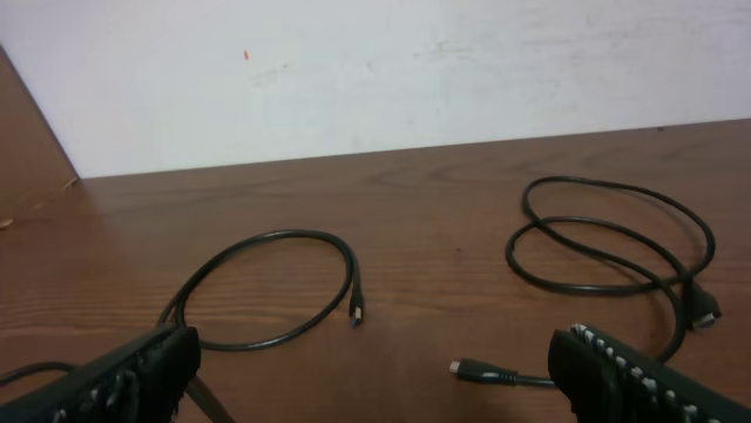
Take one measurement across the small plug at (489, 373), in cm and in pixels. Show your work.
Physical span ~ 4.5 cm
Edge pixels: (449, 366), (515, 378)
Span in pixels = sqrt((515 - 449)**2 + (378 - 366)**2) = 67 px
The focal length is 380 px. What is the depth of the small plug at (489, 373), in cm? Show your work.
Distance from the camera = focal length * physical span / span in pixels = 380 * 4.5 / 67 = 25.5 cm
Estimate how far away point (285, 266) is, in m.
0.402
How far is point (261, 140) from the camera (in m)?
0.625
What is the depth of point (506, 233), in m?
0.408
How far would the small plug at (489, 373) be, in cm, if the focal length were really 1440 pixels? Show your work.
Distance from the camera = focal length * physical span / span in pixels = 1440 * 4.5 / 67 = 96.7 cm
